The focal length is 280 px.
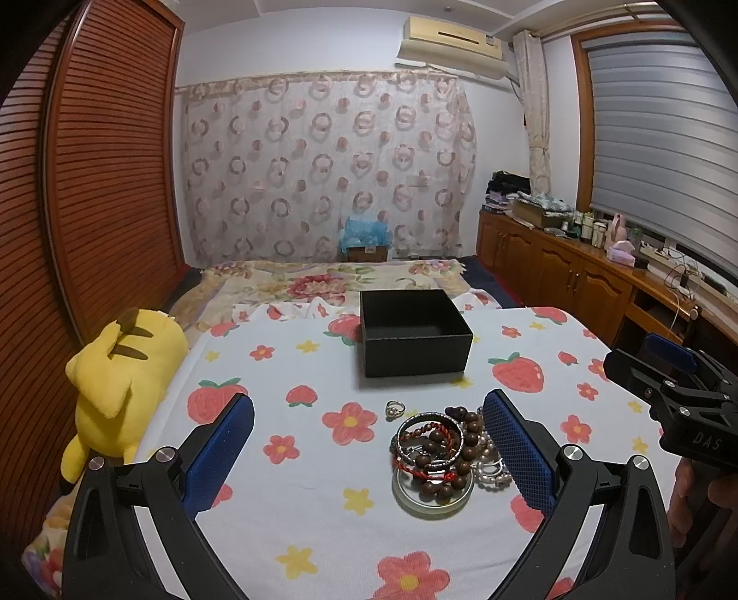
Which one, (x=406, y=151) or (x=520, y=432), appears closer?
(x=520, y=432)

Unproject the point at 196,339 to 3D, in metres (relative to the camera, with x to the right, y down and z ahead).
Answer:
(-0.540, 0.079, 0.768)

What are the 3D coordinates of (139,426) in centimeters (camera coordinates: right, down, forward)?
(-43.5, 21.2, 37.4)

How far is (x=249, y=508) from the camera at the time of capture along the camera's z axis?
0.598ft

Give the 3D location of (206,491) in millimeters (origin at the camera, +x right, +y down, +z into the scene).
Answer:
(-48, 52, 62)

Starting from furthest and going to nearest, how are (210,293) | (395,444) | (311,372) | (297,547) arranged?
(210,293) → (311,372) → (395,444) → (297,547)

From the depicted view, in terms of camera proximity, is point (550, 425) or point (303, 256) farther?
point (303, 256)

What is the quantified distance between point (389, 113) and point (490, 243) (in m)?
1.32

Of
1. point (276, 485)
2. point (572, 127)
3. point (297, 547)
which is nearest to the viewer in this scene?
point (297, 547)

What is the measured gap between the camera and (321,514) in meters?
0.19

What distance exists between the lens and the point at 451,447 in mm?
226

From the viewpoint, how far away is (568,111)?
1.30 meters

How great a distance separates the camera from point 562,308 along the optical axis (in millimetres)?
1370

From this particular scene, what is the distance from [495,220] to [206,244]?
233.6 centimetres

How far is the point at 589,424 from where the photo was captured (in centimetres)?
24.5

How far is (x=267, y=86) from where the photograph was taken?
1.49 meters

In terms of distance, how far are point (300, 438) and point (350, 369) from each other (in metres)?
0.12

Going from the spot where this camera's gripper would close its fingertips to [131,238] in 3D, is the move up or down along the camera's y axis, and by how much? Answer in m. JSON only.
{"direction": "up", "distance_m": 0.308}

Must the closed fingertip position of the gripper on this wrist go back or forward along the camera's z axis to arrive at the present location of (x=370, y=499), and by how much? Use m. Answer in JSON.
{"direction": "forward", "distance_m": 0.071}

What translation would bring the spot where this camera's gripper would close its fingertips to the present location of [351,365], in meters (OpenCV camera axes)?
(-0.022, 0.030, 0.229)

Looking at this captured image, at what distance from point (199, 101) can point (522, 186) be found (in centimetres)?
263.0

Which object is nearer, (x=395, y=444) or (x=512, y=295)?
(x=395, y=444)

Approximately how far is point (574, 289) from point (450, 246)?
1.18m

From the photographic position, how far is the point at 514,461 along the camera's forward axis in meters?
0.08

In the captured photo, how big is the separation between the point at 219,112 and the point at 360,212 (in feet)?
4.65

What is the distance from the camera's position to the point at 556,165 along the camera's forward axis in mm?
1625

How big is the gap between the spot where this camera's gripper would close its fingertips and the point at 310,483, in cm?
14.9
